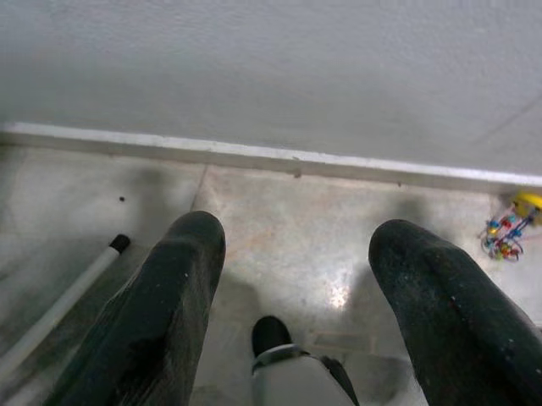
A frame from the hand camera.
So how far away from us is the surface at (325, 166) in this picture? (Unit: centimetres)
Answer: 59.4
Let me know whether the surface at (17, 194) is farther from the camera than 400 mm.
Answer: yes
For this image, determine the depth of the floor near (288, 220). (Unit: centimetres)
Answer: 64.9
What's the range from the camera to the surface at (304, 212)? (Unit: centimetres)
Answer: 65.2
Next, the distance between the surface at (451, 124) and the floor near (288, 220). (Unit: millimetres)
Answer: 331
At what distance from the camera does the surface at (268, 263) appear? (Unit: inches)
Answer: 25.4
